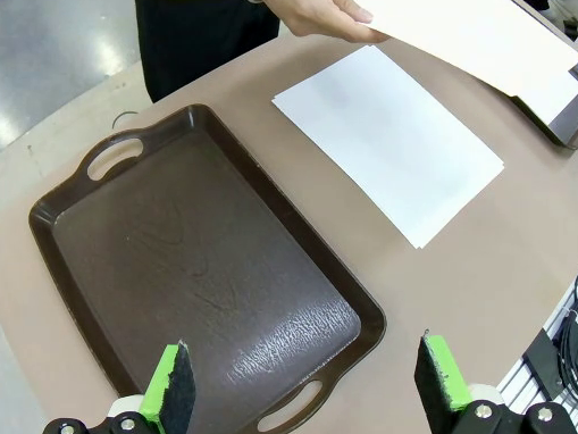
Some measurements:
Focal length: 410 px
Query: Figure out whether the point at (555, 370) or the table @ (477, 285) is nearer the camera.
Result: The table @ (477, 285).
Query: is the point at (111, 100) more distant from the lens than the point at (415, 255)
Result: Yes.
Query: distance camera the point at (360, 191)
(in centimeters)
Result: 53.0 cm.
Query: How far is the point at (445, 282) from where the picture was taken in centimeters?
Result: 48.6 cm.
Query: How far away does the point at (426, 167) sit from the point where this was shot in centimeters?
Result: 55.2 cm.
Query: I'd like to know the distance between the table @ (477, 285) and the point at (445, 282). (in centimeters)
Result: 4.6 cm.
